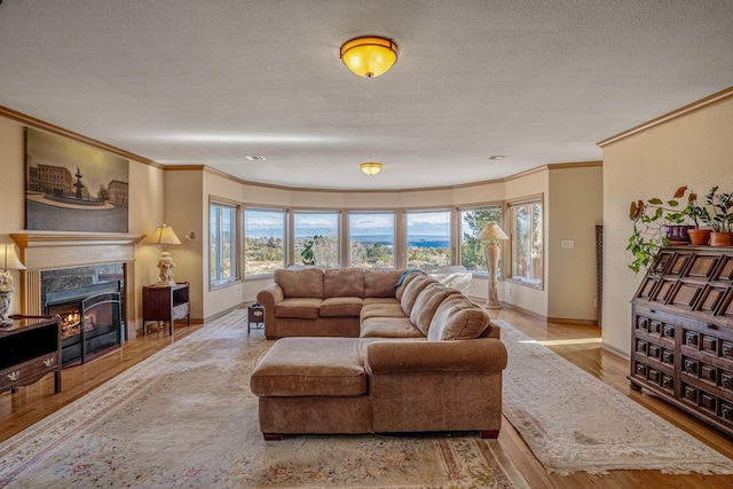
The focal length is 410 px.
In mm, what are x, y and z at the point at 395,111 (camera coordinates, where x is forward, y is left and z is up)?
(3742, -267, 1216)

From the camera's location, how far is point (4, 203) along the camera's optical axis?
368 cm

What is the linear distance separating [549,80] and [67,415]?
14.4 ft

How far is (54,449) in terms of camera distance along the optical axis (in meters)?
2.59

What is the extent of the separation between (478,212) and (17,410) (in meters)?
7.61

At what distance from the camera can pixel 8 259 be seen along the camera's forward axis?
344 cm

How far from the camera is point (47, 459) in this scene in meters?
2.47

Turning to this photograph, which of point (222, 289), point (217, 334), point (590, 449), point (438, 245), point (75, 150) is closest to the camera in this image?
point (590, 449)

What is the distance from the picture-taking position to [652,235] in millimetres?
4168

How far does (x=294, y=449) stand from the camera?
8.54 ft

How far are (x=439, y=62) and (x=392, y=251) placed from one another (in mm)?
6907

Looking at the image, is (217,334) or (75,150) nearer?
(75,150)

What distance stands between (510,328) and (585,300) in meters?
1.32

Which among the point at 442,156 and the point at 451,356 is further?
the point at 442,156

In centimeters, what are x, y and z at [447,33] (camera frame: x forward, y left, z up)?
(231, -46, 119)

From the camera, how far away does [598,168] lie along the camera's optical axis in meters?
6.18

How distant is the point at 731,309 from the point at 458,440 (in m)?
2.03

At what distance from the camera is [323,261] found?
30.3 feet

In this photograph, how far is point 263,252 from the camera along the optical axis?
27.9 feet

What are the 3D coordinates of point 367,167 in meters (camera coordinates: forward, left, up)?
(5.93, -0.01, 1.11)

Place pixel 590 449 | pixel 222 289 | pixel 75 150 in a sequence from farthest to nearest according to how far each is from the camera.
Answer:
pixel 222 289
pixel 75 150
pixel 590 449

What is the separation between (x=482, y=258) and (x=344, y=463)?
665cm

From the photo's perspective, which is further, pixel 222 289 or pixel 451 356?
pixel 222 289
